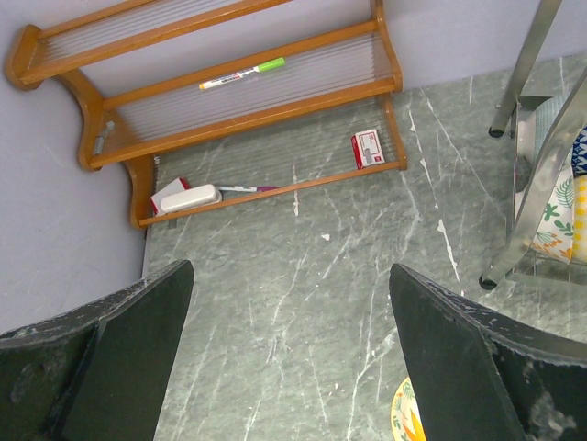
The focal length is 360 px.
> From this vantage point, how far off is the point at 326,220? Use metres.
0.600 m or so.
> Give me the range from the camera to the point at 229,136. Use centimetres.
Its depth is about 72.1 cm.
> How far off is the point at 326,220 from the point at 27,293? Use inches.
Somewhere around 16.7 in.
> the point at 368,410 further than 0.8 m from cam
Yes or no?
No.
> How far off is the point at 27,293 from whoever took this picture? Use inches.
Somewhere near 17.3 in.
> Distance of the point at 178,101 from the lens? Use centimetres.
About 62.7 cm.
